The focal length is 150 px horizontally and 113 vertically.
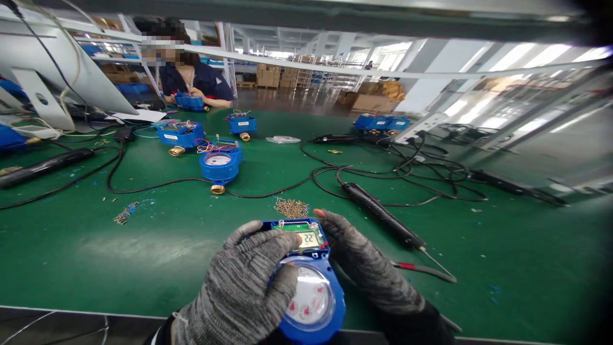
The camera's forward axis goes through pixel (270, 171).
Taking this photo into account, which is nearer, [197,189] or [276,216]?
[276,216]

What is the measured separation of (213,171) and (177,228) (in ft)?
0.566

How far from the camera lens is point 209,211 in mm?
342

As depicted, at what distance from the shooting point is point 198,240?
28.9 centimetres

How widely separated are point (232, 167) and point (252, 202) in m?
0.127

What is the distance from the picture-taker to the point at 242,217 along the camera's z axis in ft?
1.090

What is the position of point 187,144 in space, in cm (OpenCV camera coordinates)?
(-28.1, -12.2, 50.2)

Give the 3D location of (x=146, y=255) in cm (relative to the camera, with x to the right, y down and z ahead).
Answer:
(-22.1, 19.6, 26.3)

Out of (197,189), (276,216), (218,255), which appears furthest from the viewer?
(197,189)

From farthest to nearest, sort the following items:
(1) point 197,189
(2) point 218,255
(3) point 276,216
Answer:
(1) point 197,189, (3) point 276,216, (2) point 218,255

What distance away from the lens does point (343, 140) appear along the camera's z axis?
0.699 metres

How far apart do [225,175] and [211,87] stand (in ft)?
3.530

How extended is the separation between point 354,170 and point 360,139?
30.8 centimetres

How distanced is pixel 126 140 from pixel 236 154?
1.769ft

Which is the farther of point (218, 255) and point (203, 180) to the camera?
point (203, 180)

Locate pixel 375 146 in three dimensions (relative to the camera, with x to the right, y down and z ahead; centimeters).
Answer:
(48.7, -15.8, 68.8)

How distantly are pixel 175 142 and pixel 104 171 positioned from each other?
231 mm

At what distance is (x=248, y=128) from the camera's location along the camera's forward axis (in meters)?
0.609

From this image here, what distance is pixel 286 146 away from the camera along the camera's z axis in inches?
24.96

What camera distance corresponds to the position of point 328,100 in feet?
25.829

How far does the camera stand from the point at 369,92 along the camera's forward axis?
4.631m

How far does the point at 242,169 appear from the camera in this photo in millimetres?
483
